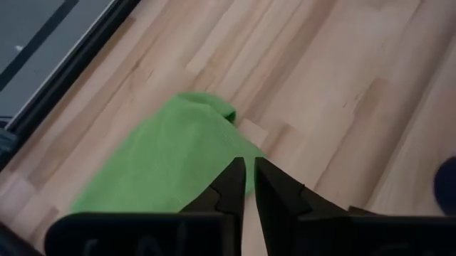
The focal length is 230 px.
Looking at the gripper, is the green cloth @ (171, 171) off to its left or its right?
left
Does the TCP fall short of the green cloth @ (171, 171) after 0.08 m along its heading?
Yes.
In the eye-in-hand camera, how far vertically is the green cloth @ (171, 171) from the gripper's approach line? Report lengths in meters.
down 0.088
